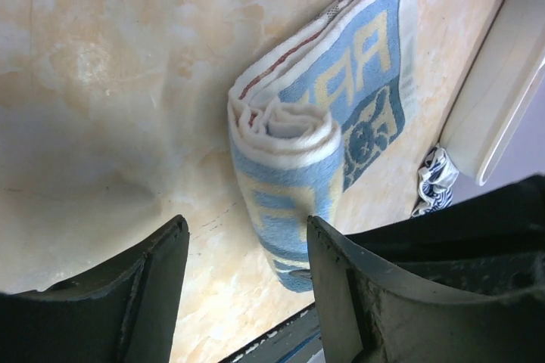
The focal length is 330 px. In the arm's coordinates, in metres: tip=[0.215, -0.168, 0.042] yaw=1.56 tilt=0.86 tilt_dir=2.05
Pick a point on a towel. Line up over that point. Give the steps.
Towel: pixel (349, 48)
Spot straight below the gripper: (199, 196)
Offset right in the image ≈ 0.094 m
Offset up in the image ≈ 0.067 m
Image right, in the arm's axes = (cos(yaw), sin(yaw)) = (cos(1.56), sin(1.56)) = (0.011, 1.000)
Image up, in the arm's axes = (-sin(yaw), cos(yaw)) = (-1.000, 0.011)
Move = offset right × image right + offset up × image up = 0.094 × (0.011, 1.000) + 0.067 × (-1.000, 0.011) = (-0.066, 0.095) m
Target = tip + move = (0.215, -0.168) + (-0.066, 0.095) = (0.149, -0.073) m
Distance to move = √((-0.066)² + 0.095²) = 0.116 m
Lined up already (within 0.02 m)? 0.116 ≥ 0.02, so no
